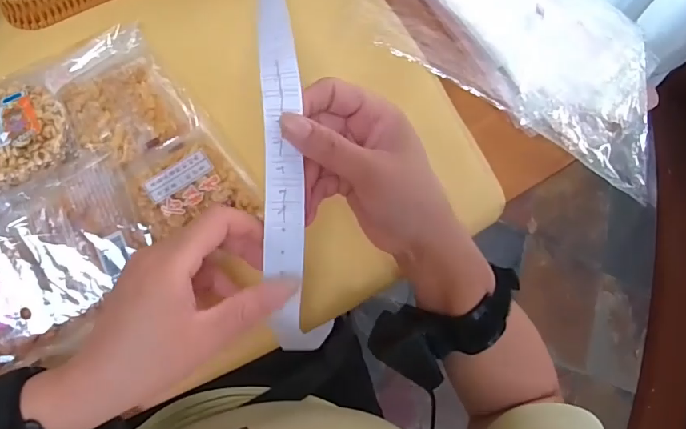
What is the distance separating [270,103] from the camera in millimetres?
250

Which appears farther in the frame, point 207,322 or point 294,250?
point 294,250

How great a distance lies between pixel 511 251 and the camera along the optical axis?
1146 mm

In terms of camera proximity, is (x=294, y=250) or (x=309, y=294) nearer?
(x=294, y=250)

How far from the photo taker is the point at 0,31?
0.321 meters

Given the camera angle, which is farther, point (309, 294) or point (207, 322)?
point (309, 294)

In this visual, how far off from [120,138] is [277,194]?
0.435ft

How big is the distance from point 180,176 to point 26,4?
0.199 metres

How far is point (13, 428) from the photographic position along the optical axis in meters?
0.178

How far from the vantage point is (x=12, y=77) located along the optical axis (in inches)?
11.52

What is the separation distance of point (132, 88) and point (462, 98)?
26.4 cm

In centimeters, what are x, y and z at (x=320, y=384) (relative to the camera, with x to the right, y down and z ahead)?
(-1.6, 15.9, 44.4)

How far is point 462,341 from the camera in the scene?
317mm

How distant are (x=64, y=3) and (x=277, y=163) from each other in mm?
246

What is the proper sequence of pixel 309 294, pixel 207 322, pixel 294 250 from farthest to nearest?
pixel 309 294, pixel 294 250, pixel 207 322

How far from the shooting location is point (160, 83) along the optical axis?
1.055ft

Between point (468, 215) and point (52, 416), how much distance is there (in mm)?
309

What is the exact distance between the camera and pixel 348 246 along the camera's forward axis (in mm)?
330

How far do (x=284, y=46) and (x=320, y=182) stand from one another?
82 millimetres

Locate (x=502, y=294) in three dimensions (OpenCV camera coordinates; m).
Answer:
(0.106, 0.049, 0.306)

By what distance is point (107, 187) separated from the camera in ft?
0.913

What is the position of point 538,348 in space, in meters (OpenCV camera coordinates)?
(0.149, 0.093, 0.331)

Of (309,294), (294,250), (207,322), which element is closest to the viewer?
(207,322)
